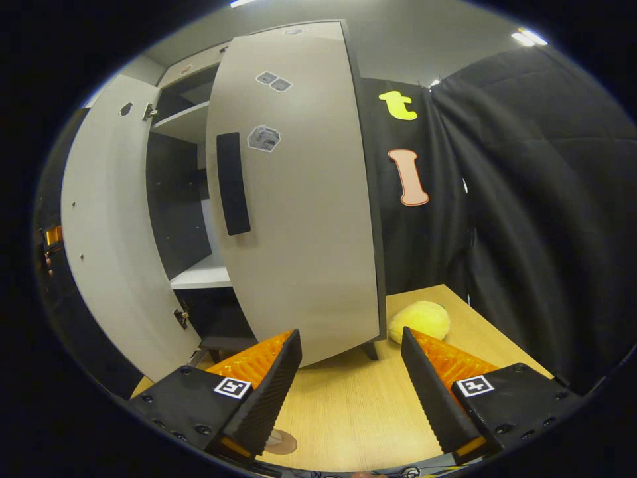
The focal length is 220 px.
Q1. Find out if the yellow plush at (421, 320) is farther than 100 centimeters from the camera
Answer yes or no.
A1. no

Q2. what depth is point (218, 289) at
A2. Depth: 72.4 centimeters.

Q3. Find the distance between the cabinet at (190, 199) and the camera.
A3. I'd say 61.4 centimeters.

